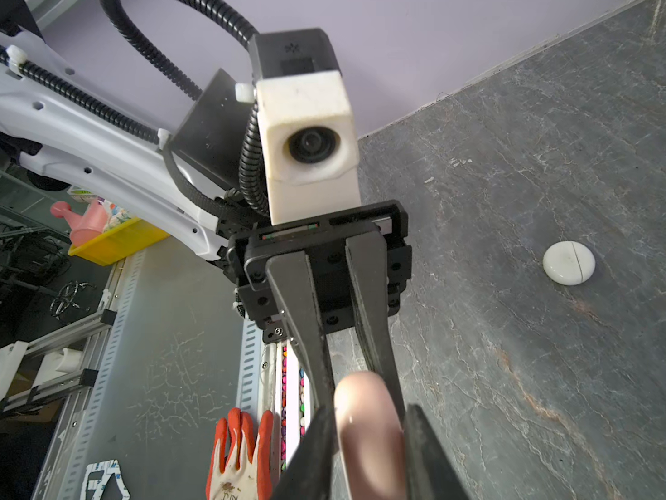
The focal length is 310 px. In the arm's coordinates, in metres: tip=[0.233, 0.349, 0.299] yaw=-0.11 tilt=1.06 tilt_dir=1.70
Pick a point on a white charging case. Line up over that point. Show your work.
White charging case: at (568, 262)
Where the gripper would land: (470, 438)
Gap right in the image ≈ 0.137 m
Gap up in the image ≈ 0.159 m
Image right, in the arm's axes = (cos(yaw), sin(yaw)) = (cos(-0.11), sin(-0.11)) = (0.994, -0.110)
Image up, in the arm's axes = (-sin(yaw), cos(yaw)) = (0.110, 0.994)
Move = gap right × image right + gap up × image up = 0.137 × (0.994, -0.110) + 0.159 × (0.110, 0.994) = (0.154, 0.143) m
New position = tip + move = (0.233, 0.349) + (0.154, 0.143) = (0.387, 0.492) m
Length of the move = √(0.154² + 0.143²) = 0.210 m
Lined up to begin with (within 0.02 m)? 0.210 ≥ 0.02, so no
